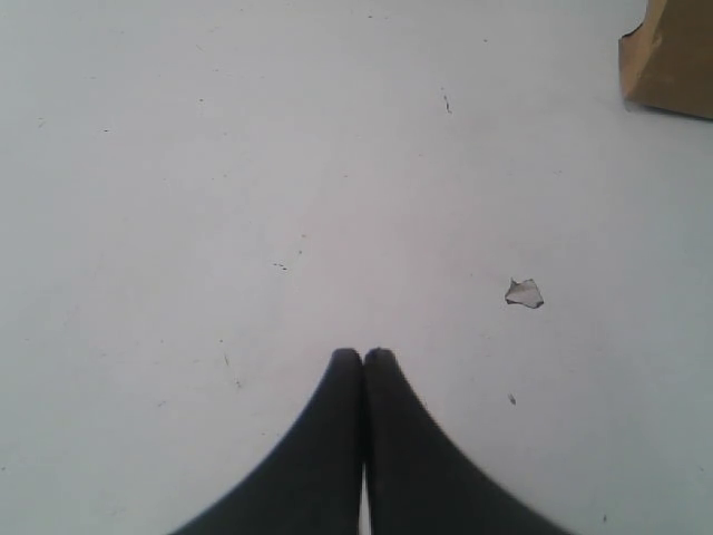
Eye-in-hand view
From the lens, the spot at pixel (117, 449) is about 243 mm away.
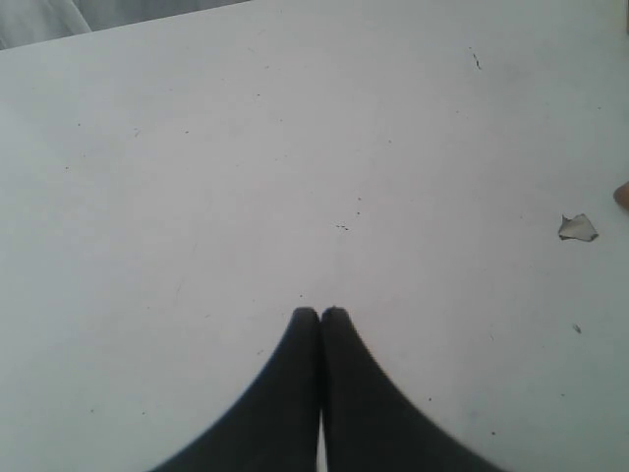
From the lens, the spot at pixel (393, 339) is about 265 mm away.
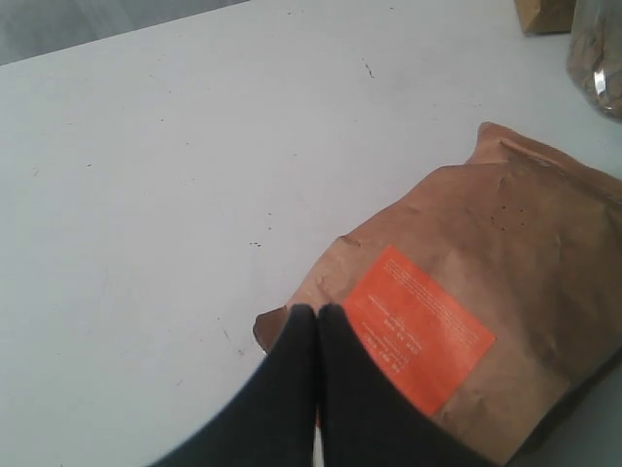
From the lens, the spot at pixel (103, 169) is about 438 mm away.
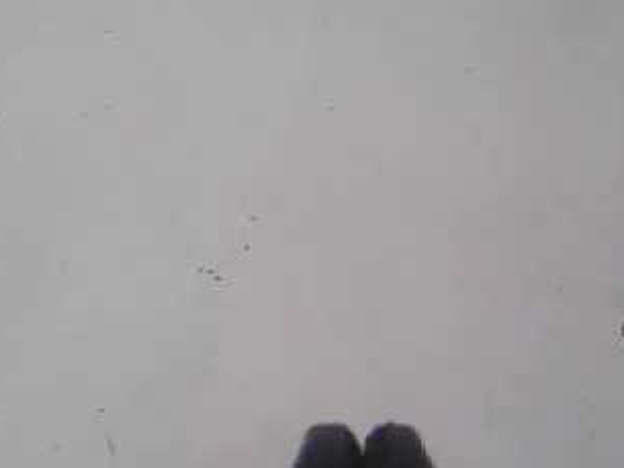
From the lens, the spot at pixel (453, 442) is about 278 mm away.
